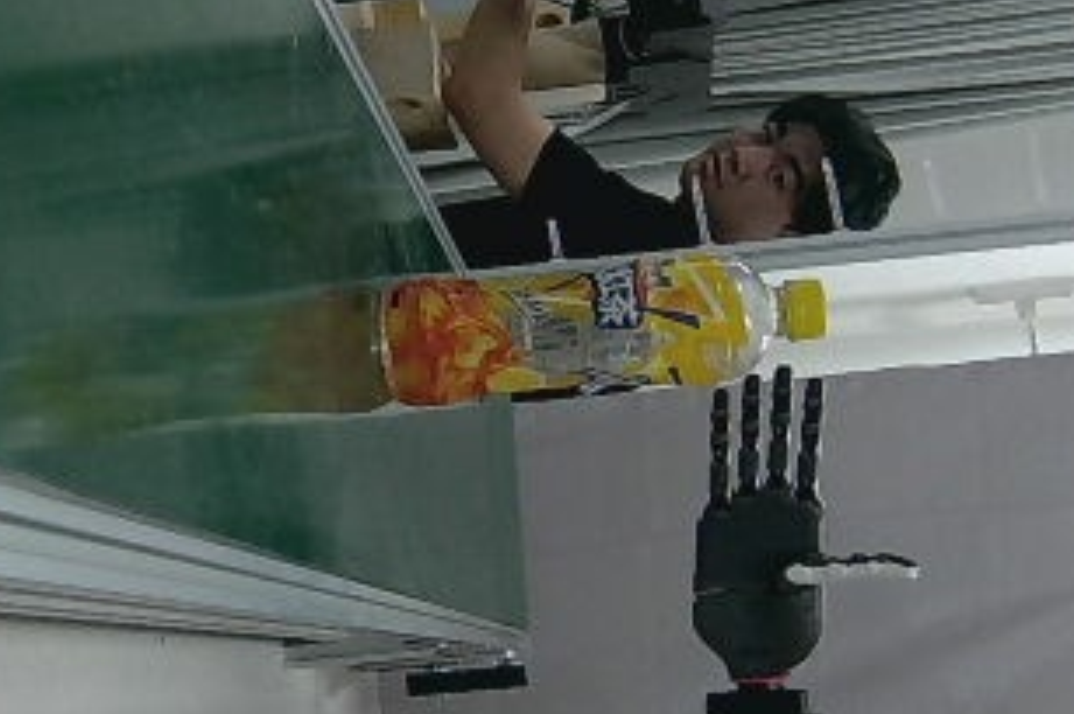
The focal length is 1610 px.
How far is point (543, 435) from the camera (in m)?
1.825
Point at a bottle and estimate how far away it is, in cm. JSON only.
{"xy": [557, 330], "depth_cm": 79.2}
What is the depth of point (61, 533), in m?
0.350
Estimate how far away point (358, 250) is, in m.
0.771
